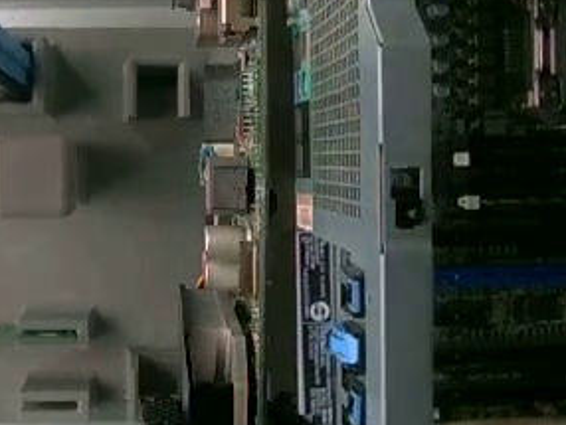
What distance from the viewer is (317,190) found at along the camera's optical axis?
0.362m

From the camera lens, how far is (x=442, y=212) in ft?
1.367

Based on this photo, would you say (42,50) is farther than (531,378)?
No

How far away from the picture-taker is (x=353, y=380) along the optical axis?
0.969 ft

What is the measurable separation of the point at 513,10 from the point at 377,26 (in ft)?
0.602

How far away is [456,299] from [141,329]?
16.6 cm

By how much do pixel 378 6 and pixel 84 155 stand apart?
196 millimetres

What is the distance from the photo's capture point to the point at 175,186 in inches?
16.19

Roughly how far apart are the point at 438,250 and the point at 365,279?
15.0 centimetres

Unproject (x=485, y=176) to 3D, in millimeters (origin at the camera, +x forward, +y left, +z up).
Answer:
(416, -103, 19)

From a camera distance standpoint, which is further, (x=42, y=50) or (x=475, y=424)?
(x=475, y=424)

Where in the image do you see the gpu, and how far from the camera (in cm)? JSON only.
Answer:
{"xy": [218, 354], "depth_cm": 14.5}

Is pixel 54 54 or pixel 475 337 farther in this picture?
pixel 475 337

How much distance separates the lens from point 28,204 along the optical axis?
0.864ft

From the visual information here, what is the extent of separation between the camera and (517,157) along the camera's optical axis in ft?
1.377

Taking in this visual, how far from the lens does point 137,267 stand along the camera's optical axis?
1.345 feet

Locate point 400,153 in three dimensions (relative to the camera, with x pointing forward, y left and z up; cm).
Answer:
(25.8, -3.7, 1.9)

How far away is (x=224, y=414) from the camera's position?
0.135m
